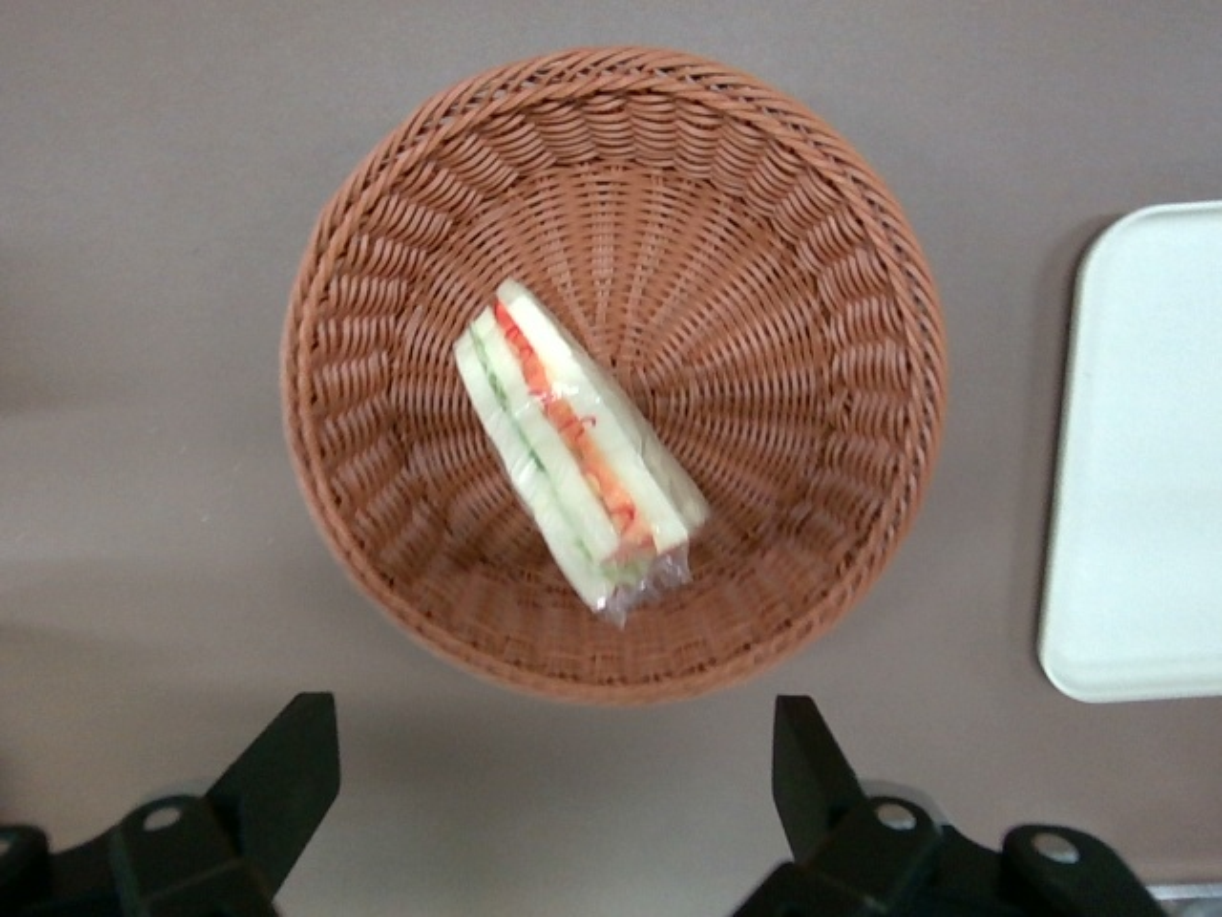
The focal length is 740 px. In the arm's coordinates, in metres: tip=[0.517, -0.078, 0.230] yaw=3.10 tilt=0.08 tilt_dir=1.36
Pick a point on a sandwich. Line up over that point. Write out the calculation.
Sandwich: pixel (575, 461)
Going straight down, the gripper lands at: (585, 536)
Gap right in the image ≈ -0.004 m
Gap up in the image ≈ 0.024 m
Image right, in the arm's axes = (cos(yaw), sin(yaw)) = (cos(3.10), sin(3.10)) = (-0.999, 0.042)
Image up, in the arm's axes = (-sin(yaw), cos(yaw)) = (-0.042, -0.999)
Move = gap right × image right + gap up × image up = -0.004 × (-0.999, 0.042) + 0.024 × (-0.042, -0.999) = (0.003, -0.024) m
Goal = tip + move = (0.517, -0.078) + (0.003, -0.024) = (0.520, -0.102) m
Length of the move = √(0.003² + (-0.024)²) = 0.024 m
Lined up already (within 0.02 m)? 0.024 ≥ 0.02, so no
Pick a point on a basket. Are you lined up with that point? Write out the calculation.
Basket: pixel (384, 287)
Going straight down, the gripper lands at: (585, 536)
Gap right in the image ≈ -0.095 m
Gap up in the image ≈ 0.089 m
Image right, in the arm's axes = (cos(yaw), sin(yaw)) = (cos(3.10), sin(3.10)) = (-0.999, 0.042)
Image up, in the arm's axes = (-sin(yaw), cos(yaw)) = (-0.042, -0.999)
Move = gap right × image right + gap up × image up = -0.095 × (-0.999, 0.042) + 0.089 × (-0.042, -0.999) = (0.091, -0.093) m
Goal = tip + move = (0.517, -0.078) + (0.091, -0.093) = (0.608, -0.171) m
Length of the move = √(0.091² + (-0.093)²) = 0.130 m
Lined up (within 0.02 m)? 0.130 ≥ 0.02, so no
